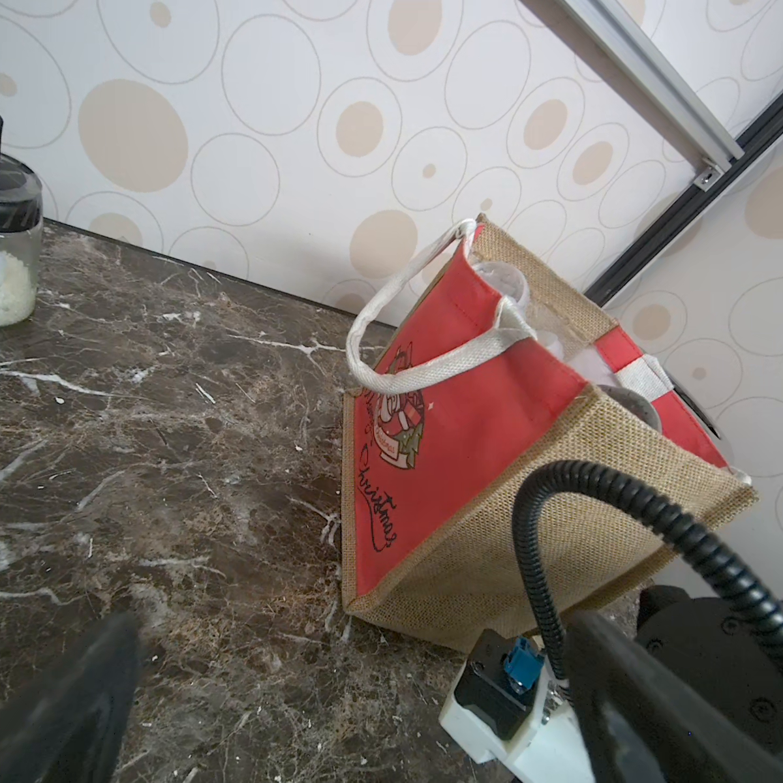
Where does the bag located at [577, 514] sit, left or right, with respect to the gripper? Right.
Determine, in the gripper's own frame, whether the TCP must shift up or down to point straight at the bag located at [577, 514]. Down.
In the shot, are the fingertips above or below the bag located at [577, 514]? Below.
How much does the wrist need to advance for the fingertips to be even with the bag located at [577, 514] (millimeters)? ~153 mm.
